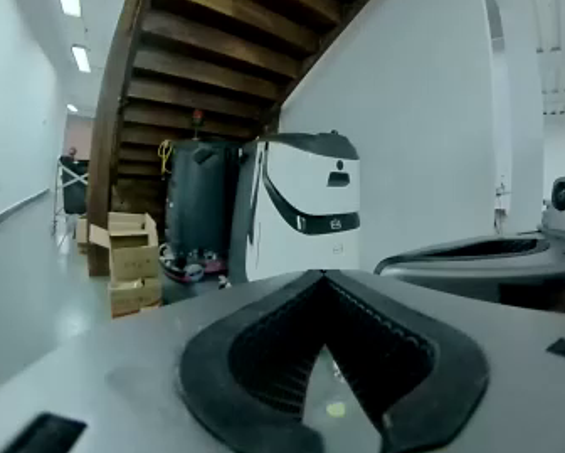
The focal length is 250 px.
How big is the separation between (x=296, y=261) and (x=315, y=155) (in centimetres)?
51.7

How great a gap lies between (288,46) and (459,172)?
4.685 feet

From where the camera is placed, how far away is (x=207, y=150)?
1.814 meters

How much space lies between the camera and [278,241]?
4.142 feet

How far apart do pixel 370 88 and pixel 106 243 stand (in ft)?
6.038

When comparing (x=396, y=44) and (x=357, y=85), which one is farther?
(x=357, y=85)

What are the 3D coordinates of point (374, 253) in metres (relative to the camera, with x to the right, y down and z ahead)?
(0.546, 0.180, 1.515)

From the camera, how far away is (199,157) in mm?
1801

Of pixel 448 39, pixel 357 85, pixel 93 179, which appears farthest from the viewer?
pixel 93 179

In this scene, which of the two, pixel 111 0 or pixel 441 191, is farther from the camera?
pixel 111 0

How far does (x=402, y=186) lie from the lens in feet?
4.289

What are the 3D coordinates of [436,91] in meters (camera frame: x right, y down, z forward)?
(0.814, -0.671, 1.048)

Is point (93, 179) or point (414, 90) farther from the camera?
point (93, 179)

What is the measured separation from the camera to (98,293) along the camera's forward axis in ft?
5.168

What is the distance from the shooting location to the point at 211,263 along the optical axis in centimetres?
207.9

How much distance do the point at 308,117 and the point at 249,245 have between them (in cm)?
110.8

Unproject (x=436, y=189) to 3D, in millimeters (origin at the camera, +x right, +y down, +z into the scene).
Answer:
(786, -154, 1159)

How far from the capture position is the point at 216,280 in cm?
202.1

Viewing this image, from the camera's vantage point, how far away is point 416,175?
1.236 meters

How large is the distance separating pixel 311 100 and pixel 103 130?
1.574m

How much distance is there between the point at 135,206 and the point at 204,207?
1.439 metres

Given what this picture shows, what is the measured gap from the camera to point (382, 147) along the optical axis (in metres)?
1.375

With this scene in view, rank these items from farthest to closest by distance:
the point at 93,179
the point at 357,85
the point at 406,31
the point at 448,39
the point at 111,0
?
the point at 111,0
the point at 93,179
the point at 357,85
the point at 406,31
the point at 448,39
